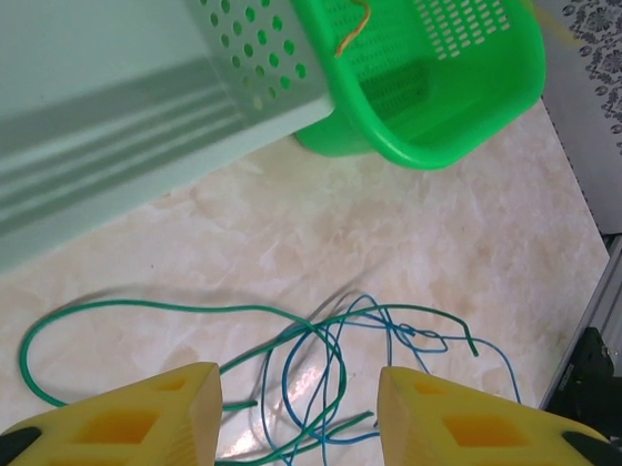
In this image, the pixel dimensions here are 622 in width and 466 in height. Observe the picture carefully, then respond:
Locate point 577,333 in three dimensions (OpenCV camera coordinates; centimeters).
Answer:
(32.7, 12.4, 54.6)

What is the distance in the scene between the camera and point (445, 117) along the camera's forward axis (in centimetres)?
35.9

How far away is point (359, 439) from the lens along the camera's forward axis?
1.033 feet

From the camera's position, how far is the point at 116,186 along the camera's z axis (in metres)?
0.17

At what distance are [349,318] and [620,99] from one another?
1.777 ft

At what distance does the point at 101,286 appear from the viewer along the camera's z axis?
9.10 inches

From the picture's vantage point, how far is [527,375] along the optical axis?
462 millimetres

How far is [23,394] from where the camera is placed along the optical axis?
203 millimetres

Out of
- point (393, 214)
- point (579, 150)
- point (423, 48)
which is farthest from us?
point (579, 150)

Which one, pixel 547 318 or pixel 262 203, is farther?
pixel 547 318

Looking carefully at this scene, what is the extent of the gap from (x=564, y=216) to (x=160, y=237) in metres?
0.53

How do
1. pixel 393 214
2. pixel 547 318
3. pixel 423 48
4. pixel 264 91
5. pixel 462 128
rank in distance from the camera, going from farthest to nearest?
pixel 547 318 → pixel 423 48 → pixel 393 214 → pixel 462 128 → pixel 264 91

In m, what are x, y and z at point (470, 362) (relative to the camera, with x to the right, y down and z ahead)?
(0.147, 0.120, 0.409)

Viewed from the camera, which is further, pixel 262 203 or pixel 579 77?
pixel 579 77

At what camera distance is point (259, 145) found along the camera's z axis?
209 mm

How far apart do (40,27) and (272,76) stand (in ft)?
0.43

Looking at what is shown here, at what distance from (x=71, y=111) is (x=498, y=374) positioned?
42.3 centimetres

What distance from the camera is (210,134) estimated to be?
0.28m

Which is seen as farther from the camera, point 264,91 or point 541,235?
point 541,235

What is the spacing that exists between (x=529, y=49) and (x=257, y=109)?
256 millimetres

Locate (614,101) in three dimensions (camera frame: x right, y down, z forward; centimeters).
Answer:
(42.1, -18.3, 61.1)

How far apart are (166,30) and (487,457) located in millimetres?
292

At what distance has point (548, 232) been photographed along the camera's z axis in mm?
542
